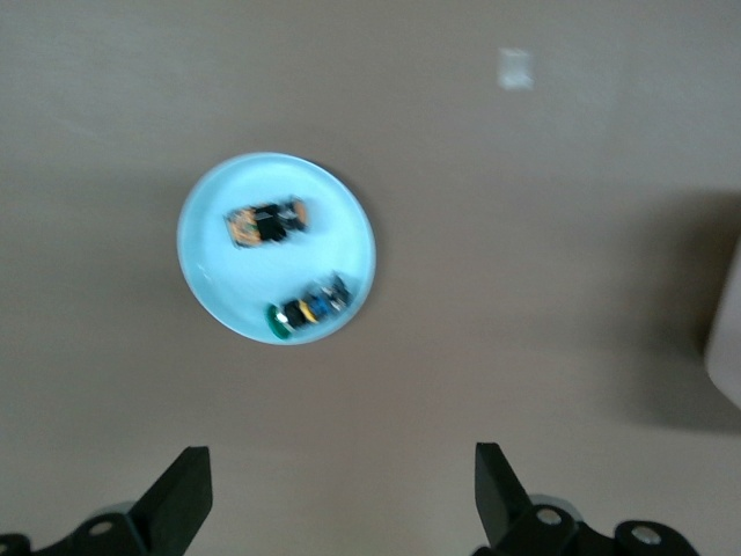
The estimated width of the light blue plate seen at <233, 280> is 18.9 cm.
